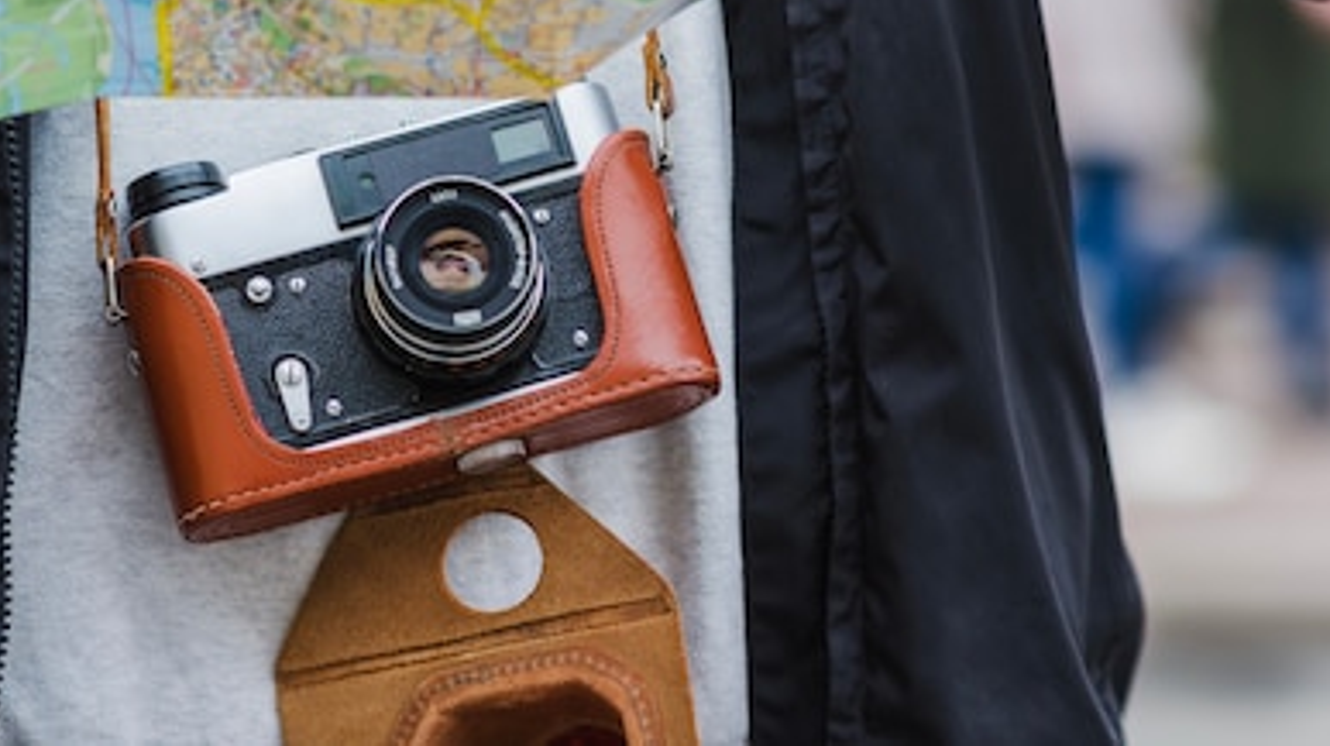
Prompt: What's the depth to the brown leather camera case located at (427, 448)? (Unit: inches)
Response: About 48.4 in

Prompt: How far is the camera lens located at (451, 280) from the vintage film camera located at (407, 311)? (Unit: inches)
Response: About 0.6 in

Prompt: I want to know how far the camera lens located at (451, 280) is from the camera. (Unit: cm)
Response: About 123.8 cm

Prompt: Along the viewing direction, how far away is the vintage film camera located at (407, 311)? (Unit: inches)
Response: About 48.5 in

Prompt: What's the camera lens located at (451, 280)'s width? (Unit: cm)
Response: About 5.0 cm

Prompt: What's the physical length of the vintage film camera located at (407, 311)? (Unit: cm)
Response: About 13.7 cm

